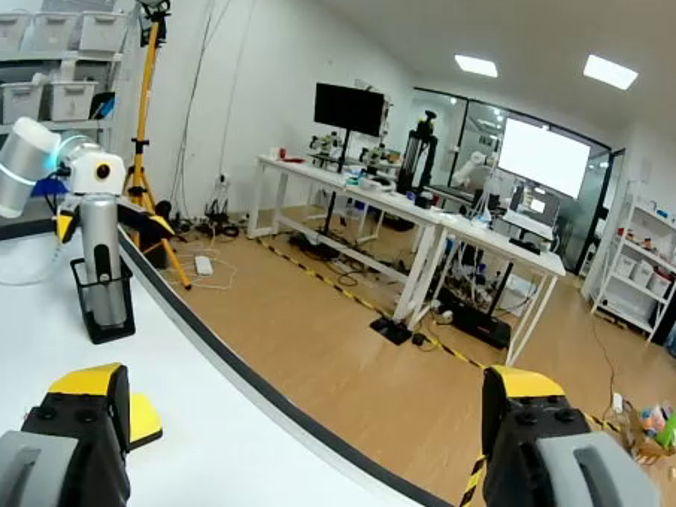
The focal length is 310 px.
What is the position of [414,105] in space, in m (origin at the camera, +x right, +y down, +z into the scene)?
(1.519, -2.808, 5.446)

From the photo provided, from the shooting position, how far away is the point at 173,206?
100.24 inches

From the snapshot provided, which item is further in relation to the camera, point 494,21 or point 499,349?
point 494,21

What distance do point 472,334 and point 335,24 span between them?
3754 mm

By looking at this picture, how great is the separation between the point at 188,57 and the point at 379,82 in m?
3.178

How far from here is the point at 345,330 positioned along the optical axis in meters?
1.835

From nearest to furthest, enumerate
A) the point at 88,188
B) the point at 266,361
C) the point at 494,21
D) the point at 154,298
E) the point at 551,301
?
1. the point at 88,188
2. the point at 154,298
3. the point at 266,361
4. the point at 494,21
5. the point at 551,301

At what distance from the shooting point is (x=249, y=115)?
2841 mm

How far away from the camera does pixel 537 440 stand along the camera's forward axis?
0.174 ft

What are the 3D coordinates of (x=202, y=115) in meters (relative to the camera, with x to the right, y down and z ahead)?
(-1.196, -1.232, 2.427)

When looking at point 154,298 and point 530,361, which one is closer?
point 154,298

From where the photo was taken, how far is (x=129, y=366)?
31.5 centimetres

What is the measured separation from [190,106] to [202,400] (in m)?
2.693

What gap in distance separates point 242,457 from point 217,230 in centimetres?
260.4

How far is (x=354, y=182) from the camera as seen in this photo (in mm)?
2097

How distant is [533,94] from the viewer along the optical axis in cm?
389.5

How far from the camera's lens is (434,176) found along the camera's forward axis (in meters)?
5.601

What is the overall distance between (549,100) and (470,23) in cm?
231.8

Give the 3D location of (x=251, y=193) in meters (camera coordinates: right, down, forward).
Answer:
(-0.928, -0.650, 3.256)

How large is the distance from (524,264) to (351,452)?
1.523m

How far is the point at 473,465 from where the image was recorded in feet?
3.431

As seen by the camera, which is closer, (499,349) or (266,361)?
(266,361)

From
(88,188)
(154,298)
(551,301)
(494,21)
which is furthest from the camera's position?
(551,301)
